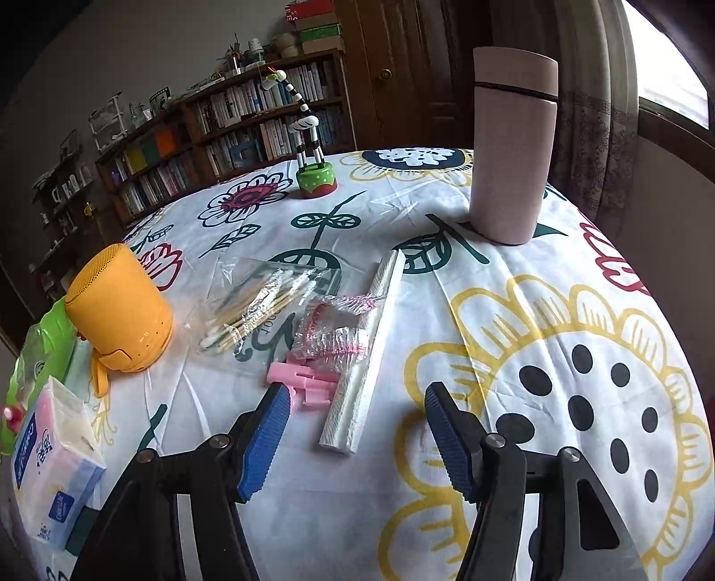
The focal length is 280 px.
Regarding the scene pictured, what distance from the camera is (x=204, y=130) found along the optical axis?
3.412ft

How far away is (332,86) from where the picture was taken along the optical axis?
957mm

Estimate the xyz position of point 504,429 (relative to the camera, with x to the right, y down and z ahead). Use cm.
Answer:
(6.8, 5.4, 10.9)

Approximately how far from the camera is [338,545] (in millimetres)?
85

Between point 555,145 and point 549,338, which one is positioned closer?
point 549,338

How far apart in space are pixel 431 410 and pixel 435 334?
0.054 metres

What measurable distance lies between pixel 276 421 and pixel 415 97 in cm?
161.6

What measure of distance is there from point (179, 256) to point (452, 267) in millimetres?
281

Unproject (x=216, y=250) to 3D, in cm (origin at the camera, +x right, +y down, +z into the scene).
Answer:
(-14.5, -6.5, 24.7)

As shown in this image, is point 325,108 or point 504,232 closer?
point 504,232

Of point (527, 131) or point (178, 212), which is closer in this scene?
point (527, 131)

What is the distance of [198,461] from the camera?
0.205ft

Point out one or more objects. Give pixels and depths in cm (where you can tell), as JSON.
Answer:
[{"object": "yellow speaker", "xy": [119, 309]}, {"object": "tissue pack", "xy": [49, 461]}, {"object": "pink clip", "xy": [304, 380], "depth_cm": 13.7}, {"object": "giraffe toy", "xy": [309, 148], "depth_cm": 28.3}, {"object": "white rolled mesh strip", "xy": [357, 391]}, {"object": "plate", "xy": [49, 331]}]

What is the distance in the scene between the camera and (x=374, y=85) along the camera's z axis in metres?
1.064

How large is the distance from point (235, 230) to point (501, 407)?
295 millimetres

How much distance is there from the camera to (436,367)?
13.7 cm

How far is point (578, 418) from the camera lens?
3.98 inches

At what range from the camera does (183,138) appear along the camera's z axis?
104.3 cm
